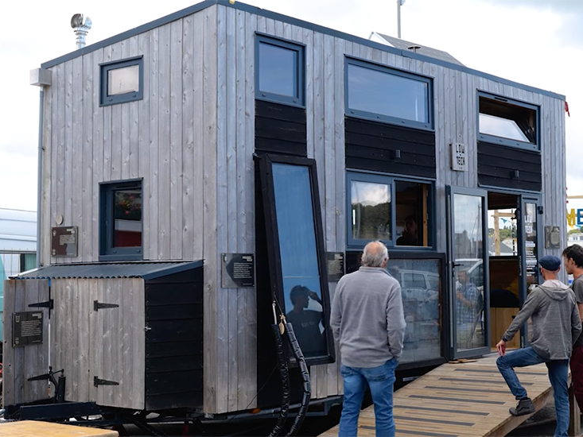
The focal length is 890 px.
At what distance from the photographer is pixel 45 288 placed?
8390mm

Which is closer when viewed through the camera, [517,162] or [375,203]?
[375,203]

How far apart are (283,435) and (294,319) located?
3.47 ft

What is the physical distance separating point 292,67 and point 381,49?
1.33 metres

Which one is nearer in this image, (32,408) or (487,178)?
(32,408)

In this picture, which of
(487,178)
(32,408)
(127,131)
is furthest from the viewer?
(487,178)

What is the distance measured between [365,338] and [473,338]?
14.2 feet

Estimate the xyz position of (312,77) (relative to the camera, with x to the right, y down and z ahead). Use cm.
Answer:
(21, -141, 891)

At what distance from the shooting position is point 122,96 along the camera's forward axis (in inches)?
354

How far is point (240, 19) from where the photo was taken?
8259 millimetres

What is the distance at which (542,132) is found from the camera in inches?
474

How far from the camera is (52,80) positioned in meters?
9.70

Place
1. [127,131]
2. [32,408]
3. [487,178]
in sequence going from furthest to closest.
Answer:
[487,178]
[127,131]
[32,408]

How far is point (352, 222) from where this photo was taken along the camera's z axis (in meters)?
9.27

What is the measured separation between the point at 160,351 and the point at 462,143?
189 inches

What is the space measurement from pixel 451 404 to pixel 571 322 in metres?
1.43

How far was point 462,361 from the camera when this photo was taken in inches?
402

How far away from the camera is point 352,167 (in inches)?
365

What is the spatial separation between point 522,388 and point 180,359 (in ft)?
9.92

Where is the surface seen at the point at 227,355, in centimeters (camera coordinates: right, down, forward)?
(-57, 122, 795)

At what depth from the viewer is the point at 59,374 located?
833 cm

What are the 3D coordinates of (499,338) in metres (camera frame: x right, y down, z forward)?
(2.86, 1.66, 12.20)

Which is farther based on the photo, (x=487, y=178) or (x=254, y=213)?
(x=487, y=178)
